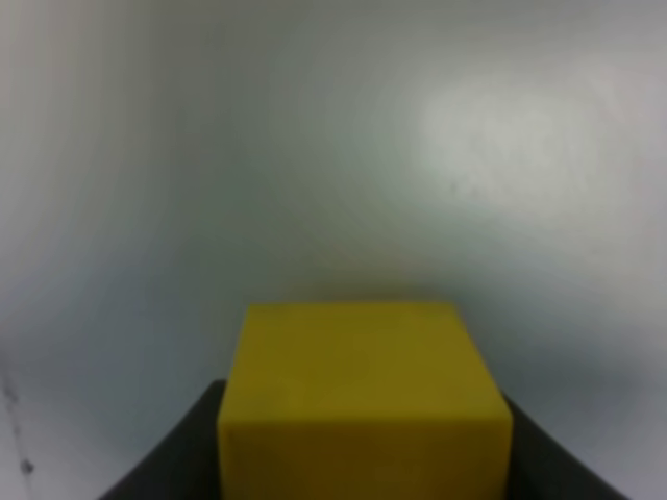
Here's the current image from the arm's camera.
Euclidean distance point [46, 416] to point [244, 255] (m) ... 0.064
point [20, 127] observed depth (m) ... 0.134
point [31, 389] distance from viewpoint (m) ... 0.150
camera range to point [602, 170] (m) ... 0.128
distance camera to point [548, 288] (m) ... 0.135
